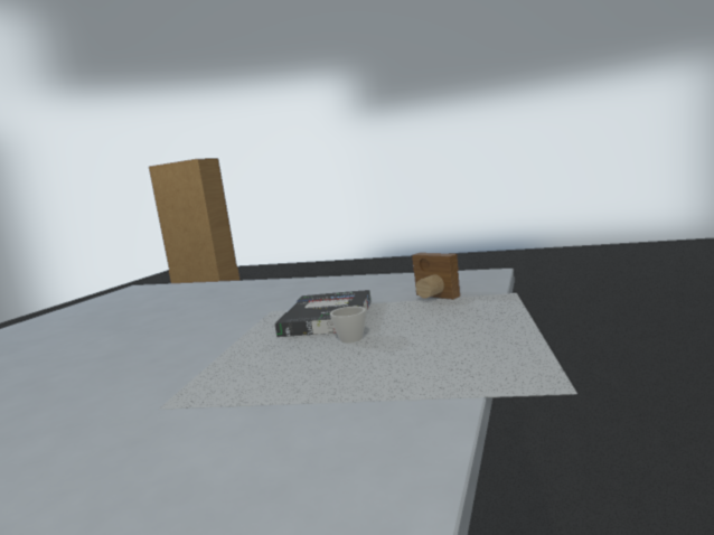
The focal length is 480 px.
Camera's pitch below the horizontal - 11 degrees
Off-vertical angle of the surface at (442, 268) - 0 degrees
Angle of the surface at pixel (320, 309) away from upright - 90 degrees
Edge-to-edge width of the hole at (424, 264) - 2 cm
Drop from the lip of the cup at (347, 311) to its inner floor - 4 cm
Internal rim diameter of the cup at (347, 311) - 4 cm
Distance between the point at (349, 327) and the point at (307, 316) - 11 cm
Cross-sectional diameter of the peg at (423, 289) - 3 cm
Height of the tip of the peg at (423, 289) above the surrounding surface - 4 cm
